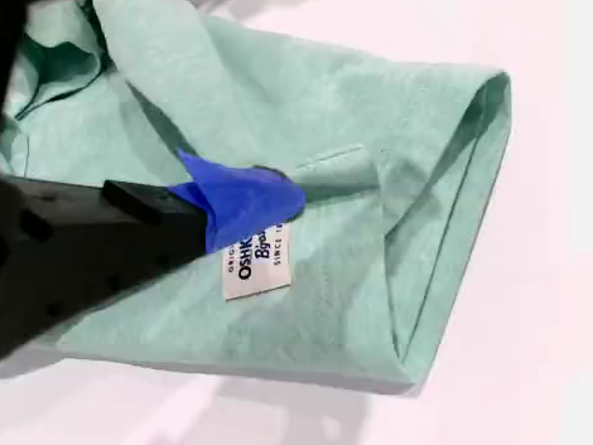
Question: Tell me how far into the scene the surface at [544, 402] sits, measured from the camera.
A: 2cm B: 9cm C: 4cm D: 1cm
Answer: B: 9cm

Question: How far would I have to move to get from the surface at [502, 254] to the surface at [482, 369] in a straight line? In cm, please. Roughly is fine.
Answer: 2cm.

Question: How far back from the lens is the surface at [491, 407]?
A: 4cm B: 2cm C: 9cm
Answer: C: 9cm

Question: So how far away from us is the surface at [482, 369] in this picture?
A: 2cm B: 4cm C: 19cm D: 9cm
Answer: D: 9cm

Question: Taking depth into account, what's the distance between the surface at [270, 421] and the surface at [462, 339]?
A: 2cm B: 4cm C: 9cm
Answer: B: 4cm

